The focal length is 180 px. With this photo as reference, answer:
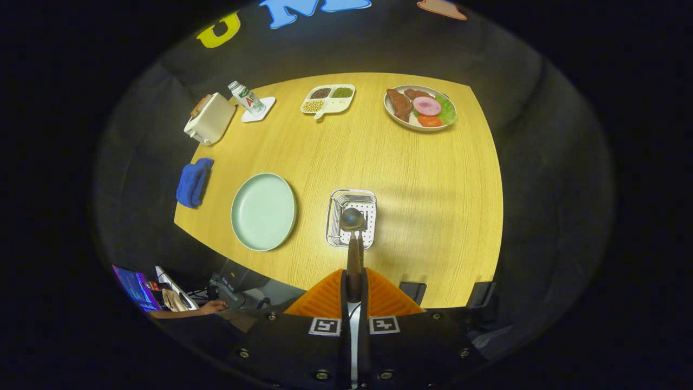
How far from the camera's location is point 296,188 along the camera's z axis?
418mm

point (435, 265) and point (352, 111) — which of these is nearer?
point (435, 265)

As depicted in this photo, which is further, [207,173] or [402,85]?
[207,173]

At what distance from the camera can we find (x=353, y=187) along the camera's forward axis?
15.40 inches

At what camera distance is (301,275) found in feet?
1.160

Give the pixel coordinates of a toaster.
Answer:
(210,118)

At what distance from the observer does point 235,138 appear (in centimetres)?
52.2

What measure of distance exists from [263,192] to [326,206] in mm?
182

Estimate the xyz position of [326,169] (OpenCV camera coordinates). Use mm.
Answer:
(-61, -90, 417)

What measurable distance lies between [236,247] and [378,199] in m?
0.408

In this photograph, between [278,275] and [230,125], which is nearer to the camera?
[278,275]

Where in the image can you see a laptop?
[135, 287]

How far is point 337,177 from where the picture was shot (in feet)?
1.331

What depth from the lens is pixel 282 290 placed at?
1116 mm

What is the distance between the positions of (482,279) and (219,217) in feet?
2.390

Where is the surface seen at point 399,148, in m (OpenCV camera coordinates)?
(0.115, -0.147, 0.398)

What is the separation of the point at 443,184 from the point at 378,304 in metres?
0.344

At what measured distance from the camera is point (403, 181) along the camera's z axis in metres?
0.373

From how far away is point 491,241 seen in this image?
287 millimetres

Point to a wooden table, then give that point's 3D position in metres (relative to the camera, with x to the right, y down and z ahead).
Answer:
(335, 157), at (-0.038, -0.124, 0.421)
